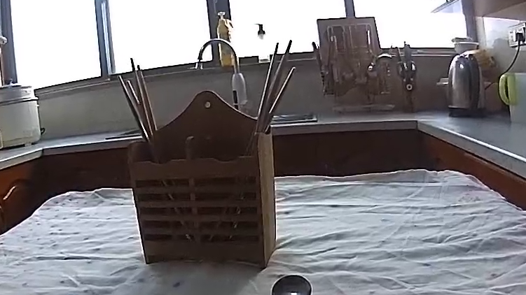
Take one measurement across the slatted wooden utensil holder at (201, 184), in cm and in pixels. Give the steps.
True size ≈ 19.2 cm
Edge pixels: (198, 94), (204, 260)
Size in the image = √((204 − 198)² + (260 − 94)²) = 166 px
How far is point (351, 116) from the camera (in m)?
1.580
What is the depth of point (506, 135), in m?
0.841
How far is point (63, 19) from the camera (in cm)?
229.6
